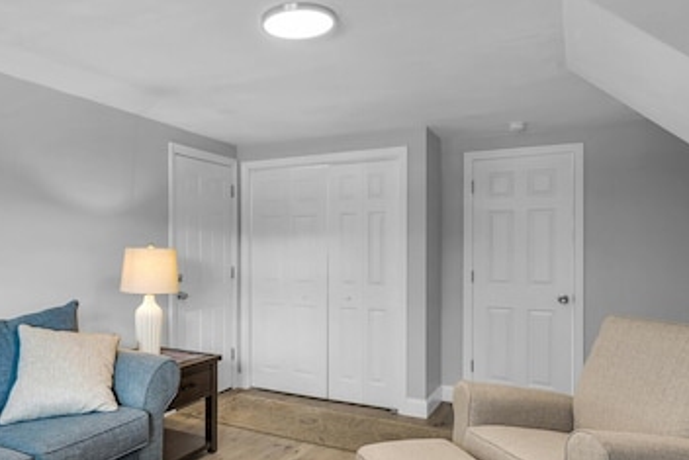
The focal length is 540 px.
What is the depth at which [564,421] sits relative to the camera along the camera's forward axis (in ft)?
8.25

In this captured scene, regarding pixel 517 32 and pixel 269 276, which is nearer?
pixel 517 32

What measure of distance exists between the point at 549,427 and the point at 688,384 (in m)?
0.58

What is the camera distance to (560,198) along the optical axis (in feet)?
13.9

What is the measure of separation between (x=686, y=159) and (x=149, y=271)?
11.8 ft

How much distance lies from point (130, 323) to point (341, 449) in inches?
61.9

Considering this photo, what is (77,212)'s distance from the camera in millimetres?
3025

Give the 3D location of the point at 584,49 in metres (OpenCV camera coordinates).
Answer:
(0.96, -0.73, 2.51)

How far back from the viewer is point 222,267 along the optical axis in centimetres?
436

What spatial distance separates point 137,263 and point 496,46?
2089 mm

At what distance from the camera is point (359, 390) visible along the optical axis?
4235 mm

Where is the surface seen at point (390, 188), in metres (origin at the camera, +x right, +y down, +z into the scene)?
(0.31, -0.29, 4.21)

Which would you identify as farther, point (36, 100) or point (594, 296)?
point (594, 296)

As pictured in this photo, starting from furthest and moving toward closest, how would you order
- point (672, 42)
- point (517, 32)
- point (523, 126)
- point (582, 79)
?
point (523, 126)
point (582, 79)
point (517, 32)
point (672, 42)

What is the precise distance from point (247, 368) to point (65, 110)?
8.47 feet

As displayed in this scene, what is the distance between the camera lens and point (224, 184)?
442 centimetres

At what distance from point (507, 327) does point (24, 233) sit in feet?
11.3

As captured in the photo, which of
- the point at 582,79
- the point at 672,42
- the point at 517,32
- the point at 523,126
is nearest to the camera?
the point at 672,42

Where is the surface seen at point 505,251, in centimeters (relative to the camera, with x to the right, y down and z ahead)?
(117, 18, 434)

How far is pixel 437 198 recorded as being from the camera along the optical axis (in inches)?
173

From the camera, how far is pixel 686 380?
6.97 ft

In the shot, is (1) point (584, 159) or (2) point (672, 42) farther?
(1) point (584, 159)

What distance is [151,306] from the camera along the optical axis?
9.77 ft
